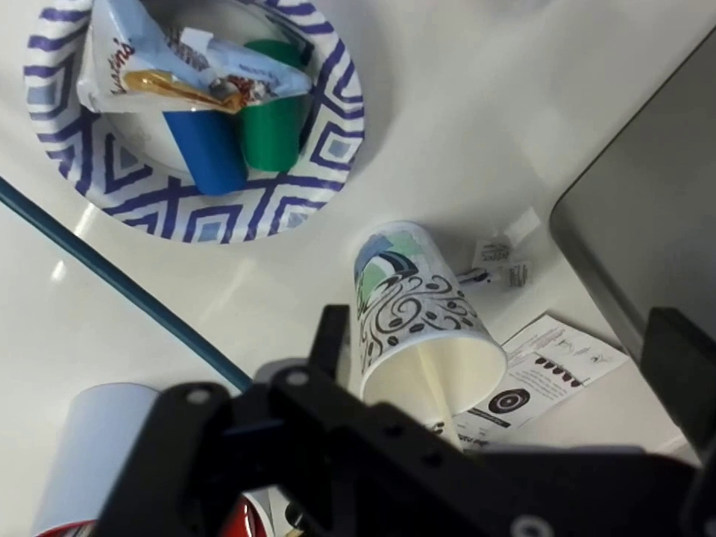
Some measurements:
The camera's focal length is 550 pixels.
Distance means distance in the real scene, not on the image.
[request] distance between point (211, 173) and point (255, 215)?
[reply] 1.4 in
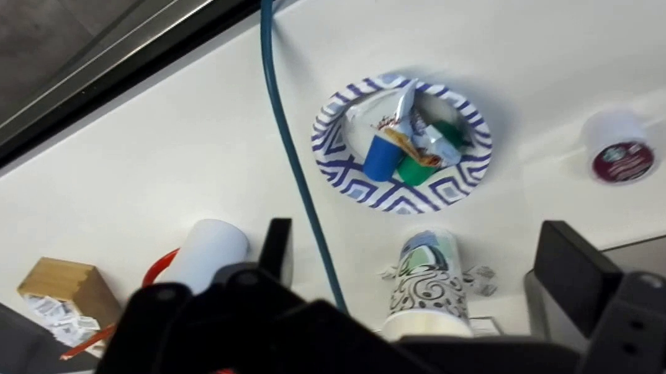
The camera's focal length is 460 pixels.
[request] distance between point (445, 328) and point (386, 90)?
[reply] 8.5 in
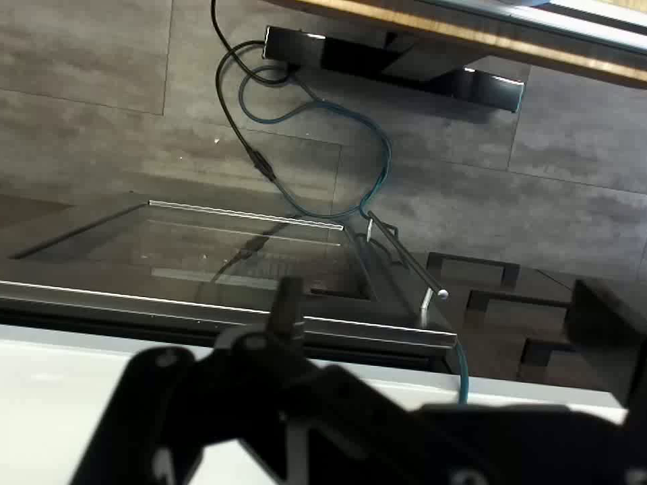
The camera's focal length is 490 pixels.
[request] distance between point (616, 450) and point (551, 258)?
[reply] 57.8 in
